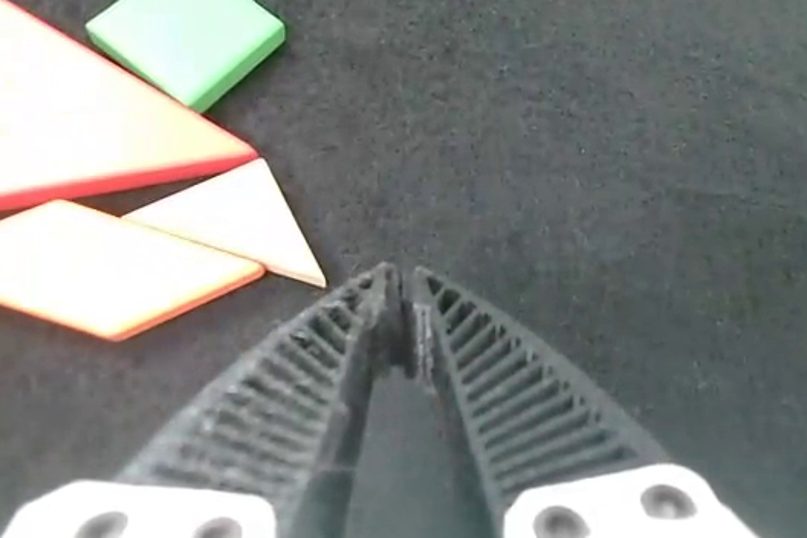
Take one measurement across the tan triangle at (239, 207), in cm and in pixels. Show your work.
Real size ≈ 2.3 cm
Edges: (224, 252), (257, 159)
Size in the image = sqrt((257 - 224)^2 + (252 - 159)^2) = 99 px
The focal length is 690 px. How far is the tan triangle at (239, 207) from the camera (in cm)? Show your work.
Depth = focal length * real size / size in the image = 690 * 2.3 / 99 = 16.0 cm
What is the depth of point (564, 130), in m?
0.186
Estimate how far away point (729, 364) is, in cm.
16.8
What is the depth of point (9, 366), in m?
0.147
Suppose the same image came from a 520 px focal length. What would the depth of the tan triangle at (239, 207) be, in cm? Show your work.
Depth = focal length * real size / size in the image = 520 * 2.3 / 99 = 12.1 cm
